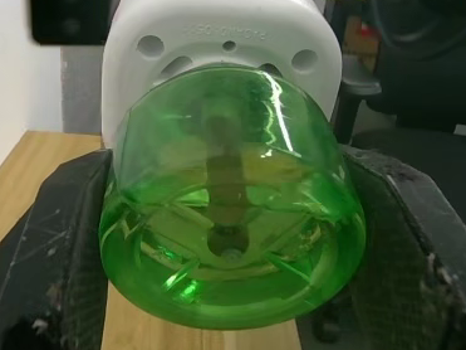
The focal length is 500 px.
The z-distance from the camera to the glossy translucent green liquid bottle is 7cm.
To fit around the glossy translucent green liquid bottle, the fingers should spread 4cm.
